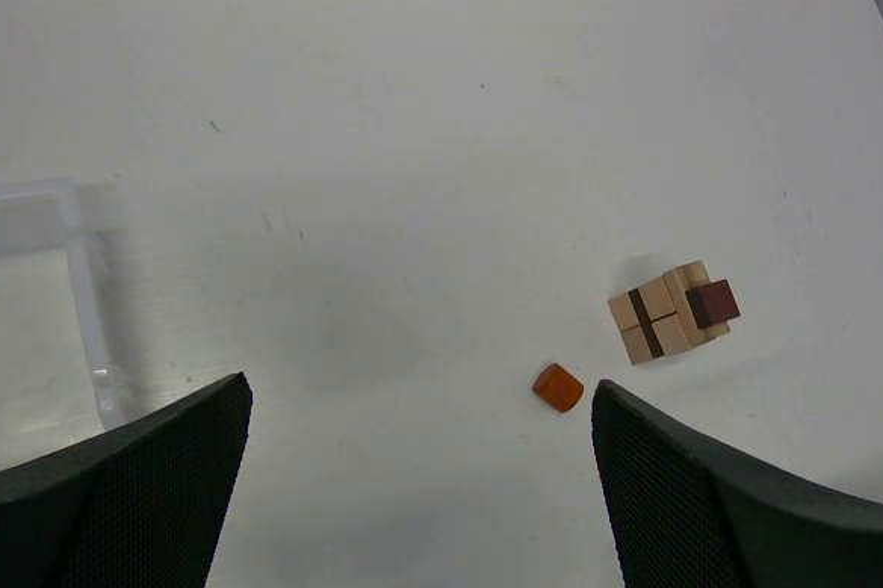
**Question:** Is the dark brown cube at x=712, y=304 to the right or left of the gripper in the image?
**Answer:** right

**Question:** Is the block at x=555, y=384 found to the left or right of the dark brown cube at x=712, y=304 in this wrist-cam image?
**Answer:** left

